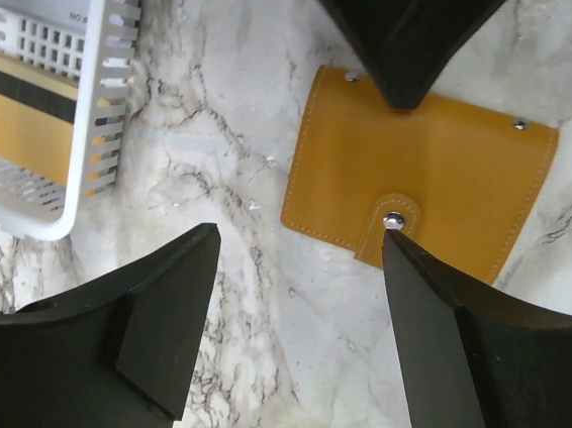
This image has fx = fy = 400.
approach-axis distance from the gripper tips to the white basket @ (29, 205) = 4.4 centimeters
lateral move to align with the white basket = Left by 14.2 centimeters
